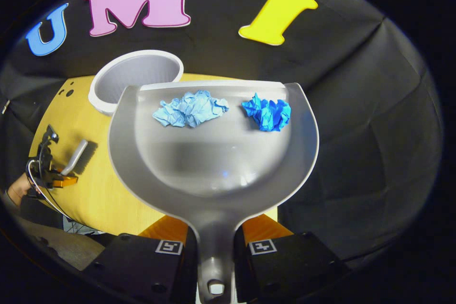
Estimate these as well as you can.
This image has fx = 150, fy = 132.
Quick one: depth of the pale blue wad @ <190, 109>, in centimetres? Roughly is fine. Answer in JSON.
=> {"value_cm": 16}
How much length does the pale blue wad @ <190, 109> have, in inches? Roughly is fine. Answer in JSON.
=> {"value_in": 3}
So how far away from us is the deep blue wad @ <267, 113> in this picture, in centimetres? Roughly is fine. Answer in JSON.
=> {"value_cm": 15}
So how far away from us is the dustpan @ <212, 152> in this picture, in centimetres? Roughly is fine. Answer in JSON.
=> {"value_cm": 15}
